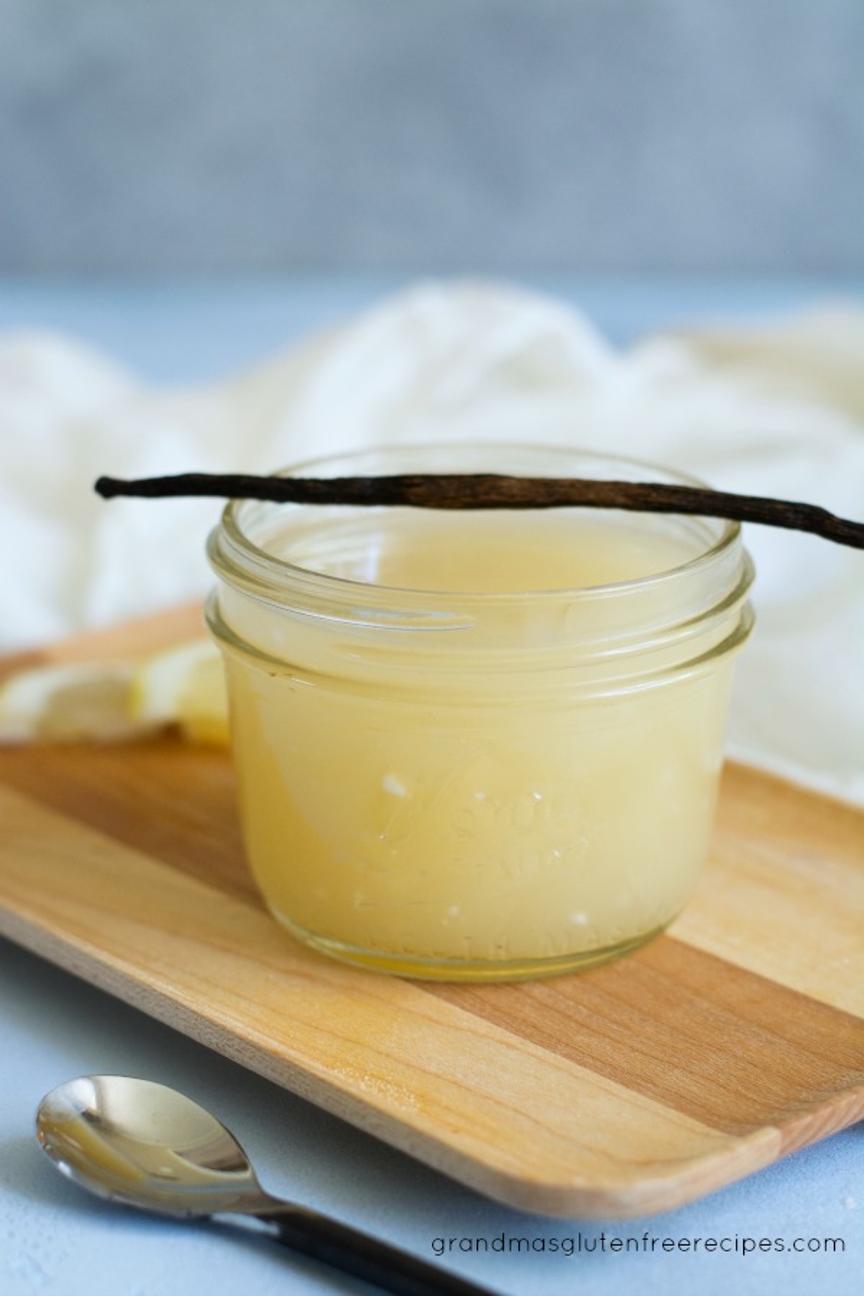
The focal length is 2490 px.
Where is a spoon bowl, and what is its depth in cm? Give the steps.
Location: (146, 1148)
Edges: (39, 1105), (264, 1194)
Size in pixels = √((264 - 39)² + (1194 - 1105)²) = 242 px
Physical size ≈ 3.5 cm
Distance = focal length · physical size / size in pixels = 2490 · 3.5 / 242 = 36.0 cm
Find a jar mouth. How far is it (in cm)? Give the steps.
Location: (415, 598)
Edges: (208, 546), (735, 524)
Size in pixels = √((735 - 208)² + (546 - 524)²) = 527 px
Physical size ≈ 8.7 cm
Distance = focal length · physical size / size in pixels = 2490 · 8.7 / 527 = 41.1 cm
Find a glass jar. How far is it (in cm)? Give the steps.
Location: (475, 713)
Edges: (234, 709), (722, 722)
Size in pixels = √((722 - 234)² + (722 - 709)²) = 488 px
Physical size ≈ 7.7 cm
Distance = focal length · physical size / size in pixels = 2490 · 7.7 / 488 = 39.3 cm
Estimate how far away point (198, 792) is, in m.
0.478
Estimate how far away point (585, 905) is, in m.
0.397
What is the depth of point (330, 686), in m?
0.389
